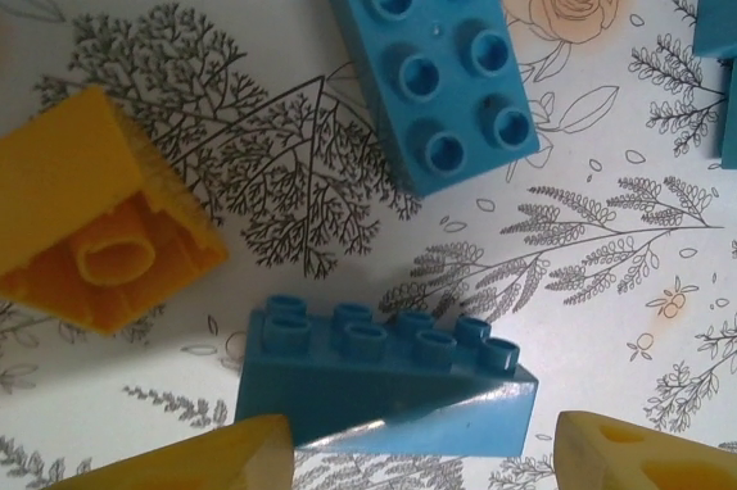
Length of the blue brick at <387, 373>? 2.4 inches
The overturned orange-yellow brick at <95, 226> to the blue brick at <387, 373>, how far? 2.4 inches
